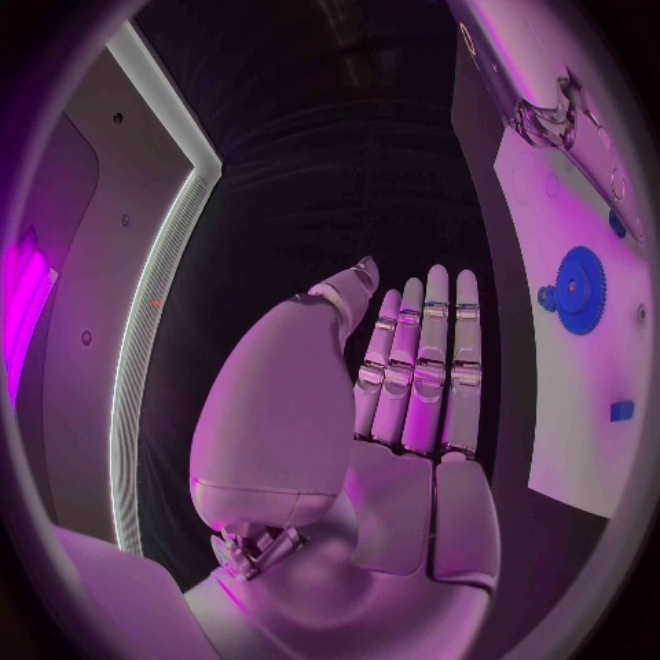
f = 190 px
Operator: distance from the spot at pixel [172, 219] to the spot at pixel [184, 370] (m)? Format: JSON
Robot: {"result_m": 0.911}
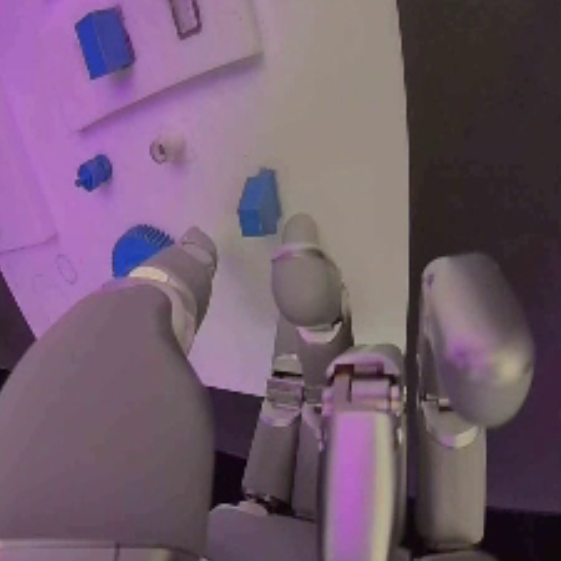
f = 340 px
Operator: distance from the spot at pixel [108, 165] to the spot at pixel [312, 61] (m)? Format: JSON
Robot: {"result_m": 0.125}
